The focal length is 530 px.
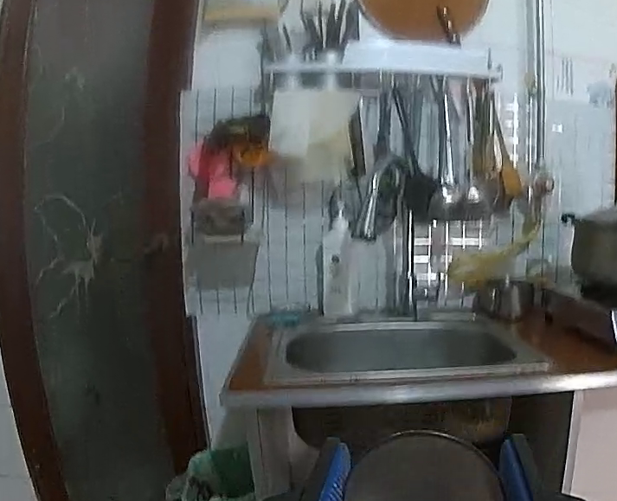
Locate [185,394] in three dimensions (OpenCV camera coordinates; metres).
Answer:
(-0.360, 0.393, 1.460)

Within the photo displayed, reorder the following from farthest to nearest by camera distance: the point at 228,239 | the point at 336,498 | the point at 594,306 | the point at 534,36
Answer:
1. the point at 534,36
2. the point at 228,239
3. the point at 594,306
4. the point at 336,498

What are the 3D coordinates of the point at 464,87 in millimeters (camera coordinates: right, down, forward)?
(388, -434, 1315)

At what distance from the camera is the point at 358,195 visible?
4.202 ft

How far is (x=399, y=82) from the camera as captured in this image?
51.52 inches

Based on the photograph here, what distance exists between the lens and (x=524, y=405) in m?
0.97

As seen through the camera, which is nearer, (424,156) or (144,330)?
(424,156)

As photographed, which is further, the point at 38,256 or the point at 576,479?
the point at 38,256

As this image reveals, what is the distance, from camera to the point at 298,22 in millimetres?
1325

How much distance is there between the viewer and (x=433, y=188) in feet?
4.06

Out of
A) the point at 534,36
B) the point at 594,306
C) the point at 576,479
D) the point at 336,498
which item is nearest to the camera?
the point at 336,498

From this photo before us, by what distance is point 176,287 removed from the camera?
56.39 inches

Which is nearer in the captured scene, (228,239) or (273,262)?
(228,239)

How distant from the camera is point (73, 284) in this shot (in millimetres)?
1451

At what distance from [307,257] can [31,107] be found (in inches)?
37.37

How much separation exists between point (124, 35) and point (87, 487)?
1364mm

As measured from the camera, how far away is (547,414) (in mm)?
908

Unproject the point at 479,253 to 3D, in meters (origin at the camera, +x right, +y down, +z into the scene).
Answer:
(0.445, 0.004, 1.350)

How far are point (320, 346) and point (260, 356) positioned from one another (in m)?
0.14

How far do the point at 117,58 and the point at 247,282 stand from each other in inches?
29.19

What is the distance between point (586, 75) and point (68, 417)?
73.24 inches

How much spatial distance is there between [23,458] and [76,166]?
92.6 cm

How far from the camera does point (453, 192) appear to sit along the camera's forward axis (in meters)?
1.25
